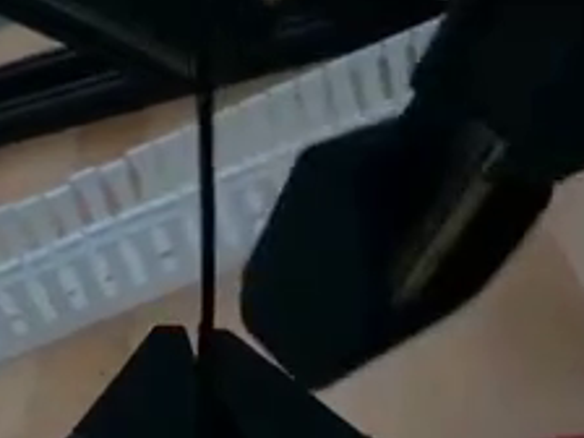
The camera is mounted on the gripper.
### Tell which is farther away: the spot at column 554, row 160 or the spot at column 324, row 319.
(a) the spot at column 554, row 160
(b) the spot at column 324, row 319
b

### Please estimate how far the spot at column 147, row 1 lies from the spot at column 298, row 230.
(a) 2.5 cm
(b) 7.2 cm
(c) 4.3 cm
b

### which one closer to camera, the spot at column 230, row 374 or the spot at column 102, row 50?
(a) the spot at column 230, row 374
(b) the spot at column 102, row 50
a

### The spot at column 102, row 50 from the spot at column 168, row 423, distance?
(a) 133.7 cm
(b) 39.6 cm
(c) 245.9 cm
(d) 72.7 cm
b

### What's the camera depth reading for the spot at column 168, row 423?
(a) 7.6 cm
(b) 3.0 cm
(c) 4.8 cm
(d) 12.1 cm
a

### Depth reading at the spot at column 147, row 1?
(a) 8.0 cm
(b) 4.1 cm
a

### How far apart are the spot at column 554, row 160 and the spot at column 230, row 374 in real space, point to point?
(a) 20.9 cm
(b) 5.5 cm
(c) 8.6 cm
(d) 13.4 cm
b

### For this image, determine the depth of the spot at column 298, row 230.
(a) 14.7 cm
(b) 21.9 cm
a

